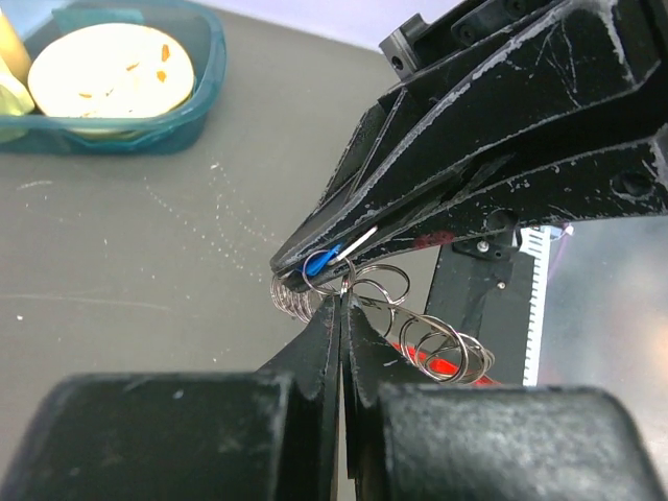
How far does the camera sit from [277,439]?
3.5 centimetres

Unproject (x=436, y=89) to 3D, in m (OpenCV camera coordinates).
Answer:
(0.031, -0.051, 0.129)

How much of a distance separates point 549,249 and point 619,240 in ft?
0.329

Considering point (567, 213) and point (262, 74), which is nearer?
point (567, 213)

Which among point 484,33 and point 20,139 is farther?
point 20,139

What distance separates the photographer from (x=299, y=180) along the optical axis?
536 mm

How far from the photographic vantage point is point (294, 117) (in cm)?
59.2

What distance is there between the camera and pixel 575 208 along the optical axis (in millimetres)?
102

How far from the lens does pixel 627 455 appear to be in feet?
0.099

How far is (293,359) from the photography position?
0.284 feet

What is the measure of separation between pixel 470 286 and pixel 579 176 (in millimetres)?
395

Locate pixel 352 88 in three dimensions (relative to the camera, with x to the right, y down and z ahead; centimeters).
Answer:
(2.0, -25.3, 63.2)

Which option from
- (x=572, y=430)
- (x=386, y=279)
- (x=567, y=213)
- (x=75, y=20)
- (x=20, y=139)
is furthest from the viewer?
(x=75, y=20)

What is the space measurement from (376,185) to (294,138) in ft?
1.572

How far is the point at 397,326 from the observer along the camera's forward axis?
445 millimetres

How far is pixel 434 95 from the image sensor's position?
131 millimetres

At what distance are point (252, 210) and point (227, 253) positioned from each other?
0.216 feet
